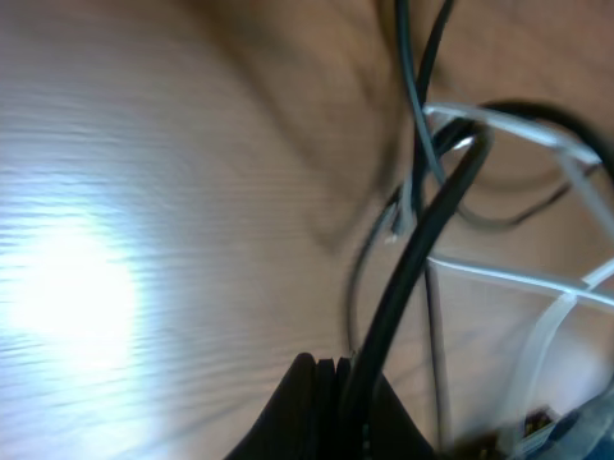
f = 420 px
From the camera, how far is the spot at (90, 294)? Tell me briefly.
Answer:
Estimated at 164 mm.
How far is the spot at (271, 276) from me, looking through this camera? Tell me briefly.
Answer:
About 201 mm from the camera.
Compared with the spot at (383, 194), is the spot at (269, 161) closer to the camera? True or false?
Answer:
True.
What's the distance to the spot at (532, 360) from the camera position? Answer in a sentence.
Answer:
The depth is 430 mm.
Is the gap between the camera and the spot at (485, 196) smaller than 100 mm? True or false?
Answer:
False.
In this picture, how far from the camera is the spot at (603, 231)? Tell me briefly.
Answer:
Roughly 355 mm.
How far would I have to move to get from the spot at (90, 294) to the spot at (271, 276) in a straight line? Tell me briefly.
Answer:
About 76 mm.
